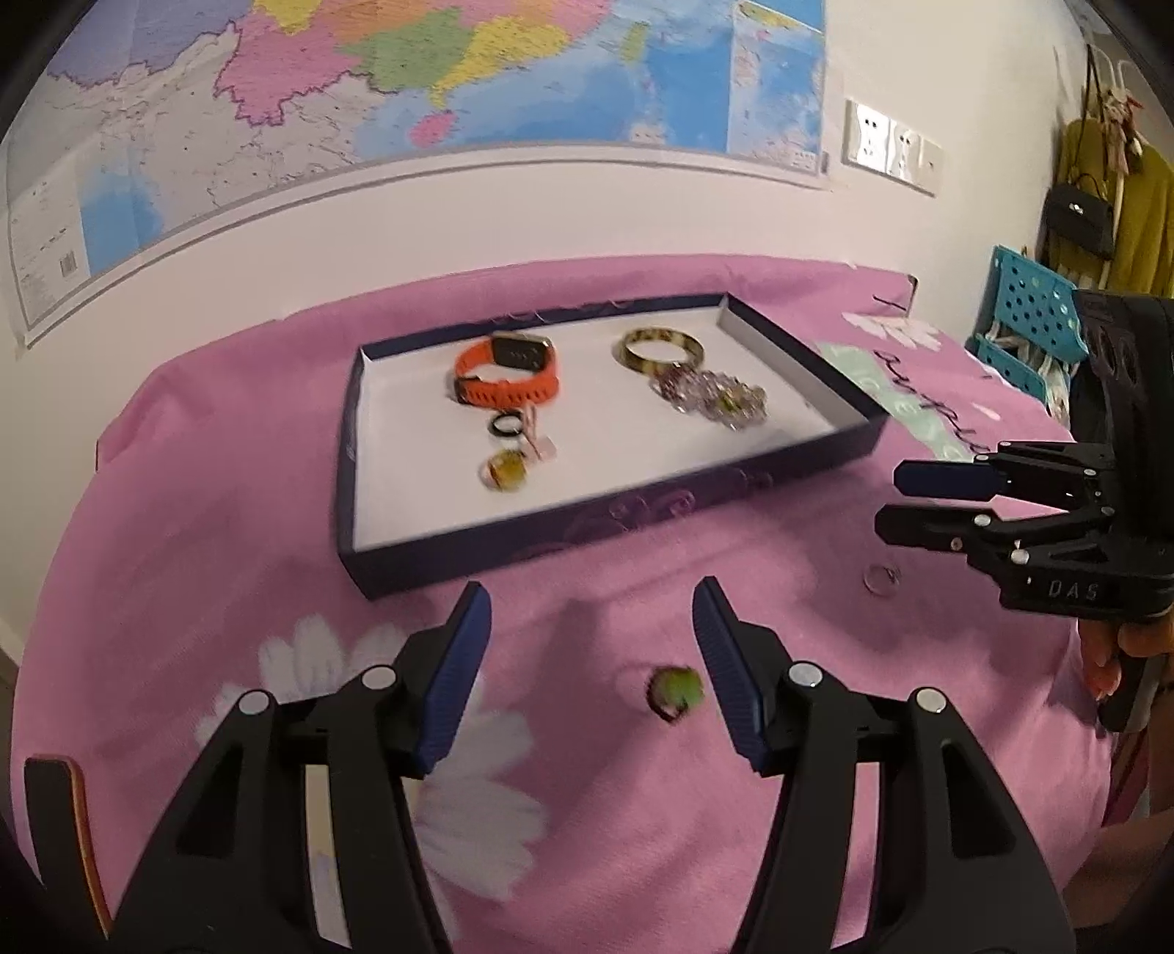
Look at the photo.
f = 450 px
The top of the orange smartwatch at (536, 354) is 0.024 m above the table.
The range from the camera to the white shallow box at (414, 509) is 0.209 m.
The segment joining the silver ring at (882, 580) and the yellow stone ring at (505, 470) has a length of 0.193 m.
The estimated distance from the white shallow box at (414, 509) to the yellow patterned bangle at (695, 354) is 0.229 m.
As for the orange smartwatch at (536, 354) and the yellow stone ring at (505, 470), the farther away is the orange smartwatch.
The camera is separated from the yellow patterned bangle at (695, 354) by 0.326 m.
